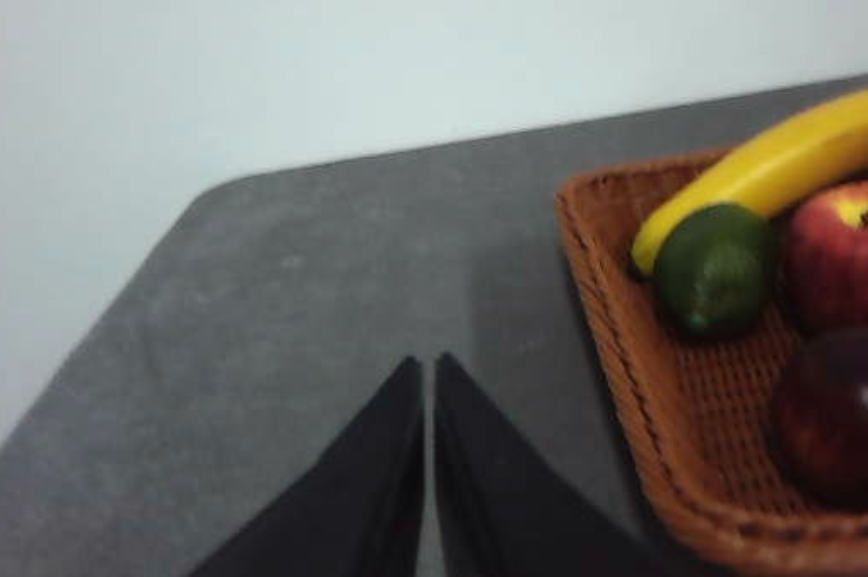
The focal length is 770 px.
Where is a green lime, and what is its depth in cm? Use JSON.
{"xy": [711, 268], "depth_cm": 36.1}
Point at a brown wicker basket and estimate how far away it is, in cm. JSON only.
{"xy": [674, 456], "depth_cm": 25.3}
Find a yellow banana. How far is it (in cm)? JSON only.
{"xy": [802, 156], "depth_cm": 41.1}
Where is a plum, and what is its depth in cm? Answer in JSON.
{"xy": [865, 415], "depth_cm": 25.9}
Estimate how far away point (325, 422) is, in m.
0.397
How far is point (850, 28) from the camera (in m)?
0.690
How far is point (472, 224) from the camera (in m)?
0.581
